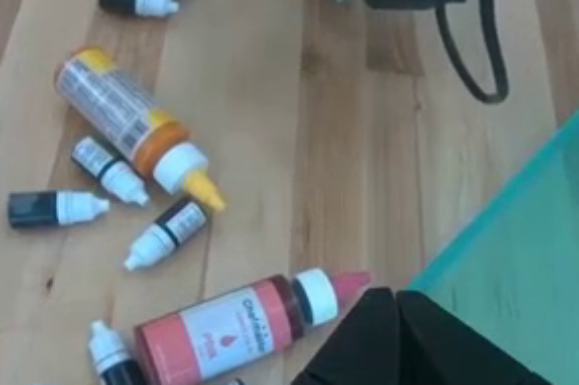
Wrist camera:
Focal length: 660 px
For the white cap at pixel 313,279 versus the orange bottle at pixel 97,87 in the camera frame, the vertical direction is down.
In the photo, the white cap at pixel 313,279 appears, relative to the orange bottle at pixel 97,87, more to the right.
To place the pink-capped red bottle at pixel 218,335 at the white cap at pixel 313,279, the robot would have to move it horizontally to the right in the image.
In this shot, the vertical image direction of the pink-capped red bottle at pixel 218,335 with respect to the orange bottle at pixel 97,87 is down.
